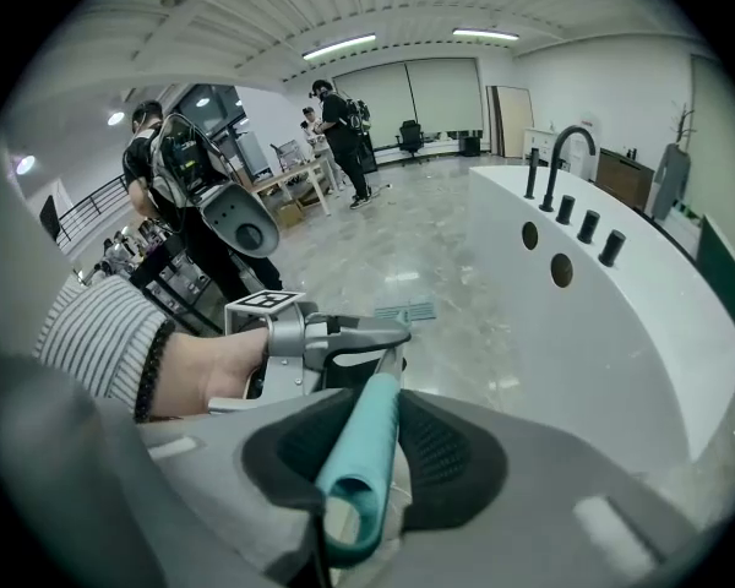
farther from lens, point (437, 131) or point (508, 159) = point (437, 131)
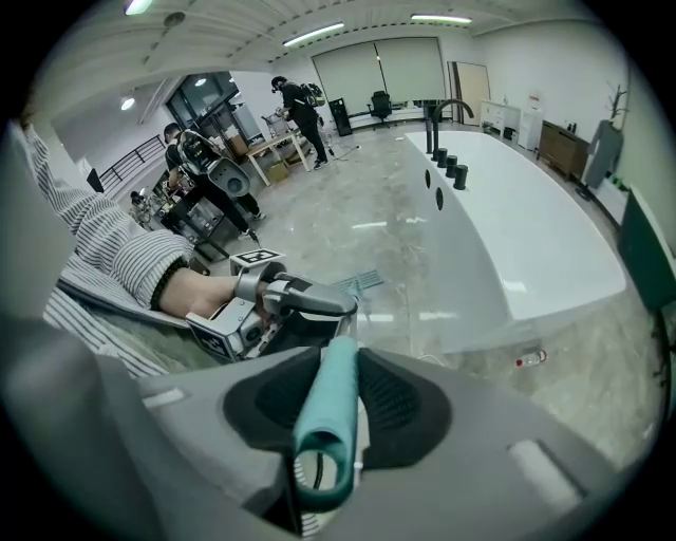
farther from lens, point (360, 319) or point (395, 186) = point (395, 186)
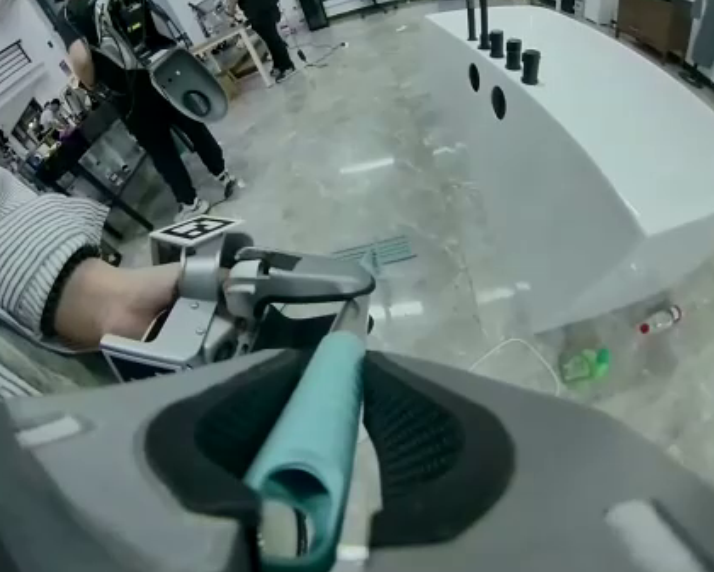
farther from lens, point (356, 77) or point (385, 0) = point (385, 0)
